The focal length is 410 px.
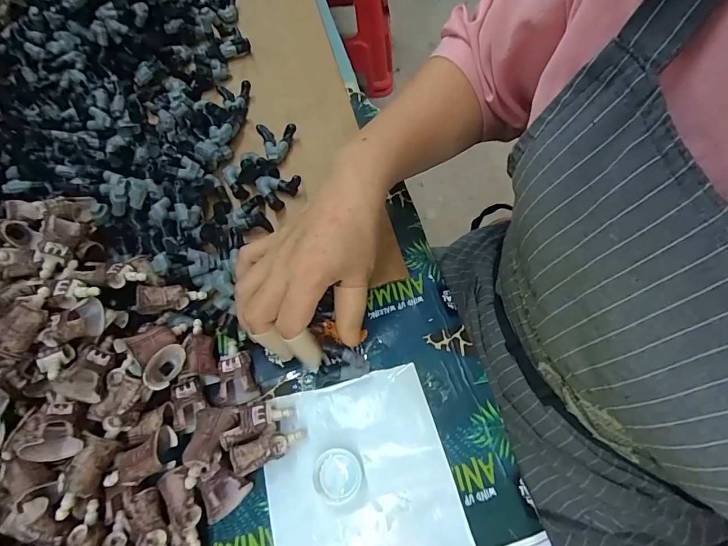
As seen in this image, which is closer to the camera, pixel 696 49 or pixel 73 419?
pixel 696 49

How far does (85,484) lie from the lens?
256 mm

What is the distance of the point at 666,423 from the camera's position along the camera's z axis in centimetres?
19.2

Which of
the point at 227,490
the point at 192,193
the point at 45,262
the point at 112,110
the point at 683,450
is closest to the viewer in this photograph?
the point at 683,450

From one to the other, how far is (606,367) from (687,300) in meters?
0.05

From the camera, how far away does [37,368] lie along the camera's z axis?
0.28m

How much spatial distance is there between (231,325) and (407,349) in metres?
0.14

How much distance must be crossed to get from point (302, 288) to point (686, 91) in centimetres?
21.7

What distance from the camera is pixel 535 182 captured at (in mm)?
232

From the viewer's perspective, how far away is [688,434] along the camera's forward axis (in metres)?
0.19

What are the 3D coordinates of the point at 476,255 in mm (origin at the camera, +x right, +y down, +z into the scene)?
(123, -20, 448)

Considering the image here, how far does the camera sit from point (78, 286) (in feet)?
0.98

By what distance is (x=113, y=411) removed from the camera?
269mm

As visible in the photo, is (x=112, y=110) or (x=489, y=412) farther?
(x=112, y=110)

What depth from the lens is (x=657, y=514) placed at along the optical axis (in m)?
0.31

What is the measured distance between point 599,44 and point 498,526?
0.28 meters

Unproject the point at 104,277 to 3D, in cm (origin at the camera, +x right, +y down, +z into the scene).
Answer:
(-19.9, 0.3, 31.3)

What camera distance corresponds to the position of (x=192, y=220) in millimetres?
359

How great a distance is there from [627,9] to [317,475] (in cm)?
30.3

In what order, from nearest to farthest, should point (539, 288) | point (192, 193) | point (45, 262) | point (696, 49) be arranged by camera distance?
point (696, 49) → point (539, 288) → point (45, 262) → point (192, 193)

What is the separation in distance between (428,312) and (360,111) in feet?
0.75

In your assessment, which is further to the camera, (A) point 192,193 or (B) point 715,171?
(A) point 192,193

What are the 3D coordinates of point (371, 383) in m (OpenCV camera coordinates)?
(0.005, 0.082, 0.301)
